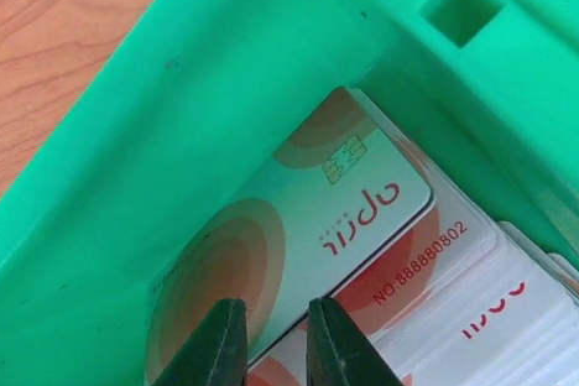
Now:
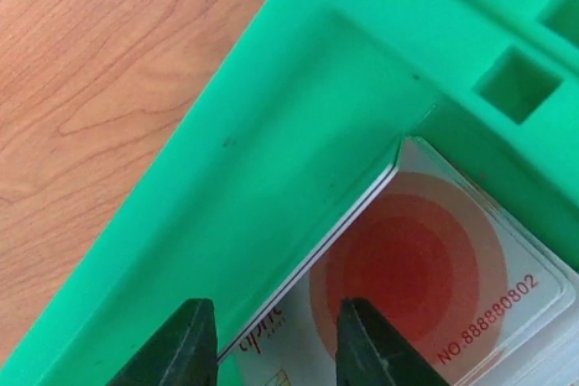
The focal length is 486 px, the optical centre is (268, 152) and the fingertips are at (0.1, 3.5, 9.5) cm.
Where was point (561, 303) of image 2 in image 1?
[484, 246]
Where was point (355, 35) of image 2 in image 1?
out of view
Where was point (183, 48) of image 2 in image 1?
out of view
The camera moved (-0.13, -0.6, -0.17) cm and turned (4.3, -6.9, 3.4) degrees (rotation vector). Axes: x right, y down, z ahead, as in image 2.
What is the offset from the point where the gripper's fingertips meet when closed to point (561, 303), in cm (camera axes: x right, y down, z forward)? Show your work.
Match in image 1: (484, 246)
Lens distortion: small
Corrected for the turn = (484, 246) rotated by (-4.3, 6.9, -3.4) degrees = (570, 276)
Parallax in y = 276 - 303 = -27 px
Pixels from centre = 276 - 152 = 124 px
Depth = (focal length * move down - pixels from centre * move ahead) / parallax = (486 * (-0.6) - 124 * (-0.17)) / (-27) = (-291.6 - (-21.08)) / (-27) = -270.52 / (-27) = 10.0 cm
Right of the camera = (x - centre x) * depth / focal length = (561 - 268) * 10.0 / 486 = 6.0 cm
Down from the camera = (y - centre y) * depth / focal length = (303 - 152) * 10.0 / 486 = 3.1 cm
Offset = (right, down, depth) - fingertips = (6.0, 3.1, 10.0) - (0.1, 3.5, 9.5) = (5.9, -0.4, 0.5) cm
Is that point where the fingertips would close? no
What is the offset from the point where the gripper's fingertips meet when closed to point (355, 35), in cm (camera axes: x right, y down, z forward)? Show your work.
Match in image 1: out of view, so can't triangulate
Depth ≈ 7.5 cm
Right of the camera = (x - centre x) * depth / focal length = (355 - 268) * 7.5 / 486 = 1.3 cm
Down from the camera = (y - centre y) * depth / focal length = (35 - 152) * 7.5 / 486 = -1.8 cm
Offset = (right, down, depth) - fingertips = (1.3, -1.8, 7.5) - (0.1, 3.5, 9.5) = (1.2, -5.3, -2.0) cm
Is that point where the fingertips would close? no
